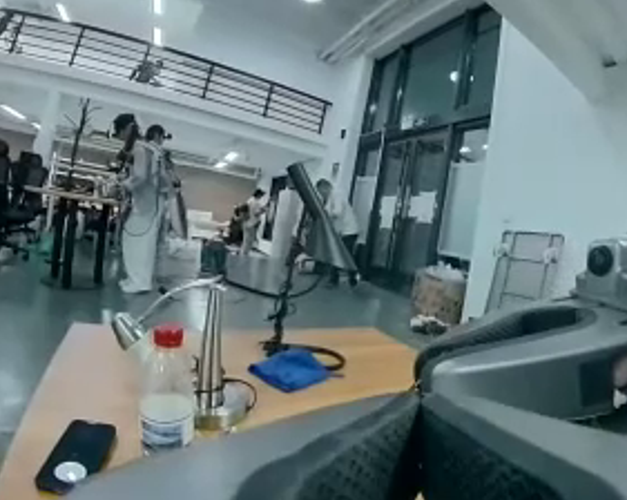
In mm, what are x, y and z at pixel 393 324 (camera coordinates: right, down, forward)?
(781, 763, 3289)

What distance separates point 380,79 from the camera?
18.041ft

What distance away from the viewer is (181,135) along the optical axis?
18.028 feet

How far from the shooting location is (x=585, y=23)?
1560 mm

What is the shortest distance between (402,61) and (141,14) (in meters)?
4.283

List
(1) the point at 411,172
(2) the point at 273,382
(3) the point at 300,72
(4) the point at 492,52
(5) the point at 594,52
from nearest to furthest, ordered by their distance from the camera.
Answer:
1. (2) the point at 273,382
2. (5) the point at 594,52
3. (4) the point at 492,52
4. (1) the point at 411,172
5. (3) the point at 300,72

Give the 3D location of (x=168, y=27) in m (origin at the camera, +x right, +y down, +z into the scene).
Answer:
(-2.525, -3.465, 4.921)

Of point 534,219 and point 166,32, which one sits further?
point 166,32

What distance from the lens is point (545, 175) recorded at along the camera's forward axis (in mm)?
2471

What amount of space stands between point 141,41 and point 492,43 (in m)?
5.232

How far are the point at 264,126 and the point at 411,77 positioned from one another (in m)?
2.619

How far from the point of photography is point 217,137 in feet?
18.476

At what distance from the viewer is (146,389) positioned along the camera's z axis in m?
0.393

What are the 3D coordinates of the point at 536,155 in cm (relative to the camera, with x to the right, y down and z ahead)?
(201.3, -89.2, 255.9)

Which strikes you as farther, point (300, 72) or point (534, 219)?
point (300, 72)

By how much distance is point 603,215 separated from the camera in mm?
1966

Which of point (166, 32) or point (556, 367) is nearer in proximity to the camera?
point (556, 367)

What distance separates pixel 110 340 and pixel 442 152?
4.228 meters

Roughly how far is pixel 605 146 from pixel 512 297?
1598 millimetres

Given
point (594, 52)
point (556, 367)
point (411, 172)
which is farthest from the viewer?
point (411, 172)

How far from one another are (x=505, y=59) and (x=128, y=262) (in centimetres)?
432.3

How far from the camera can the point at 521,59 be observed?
273.3cm

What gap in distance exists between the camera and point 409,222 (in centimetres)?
461.9
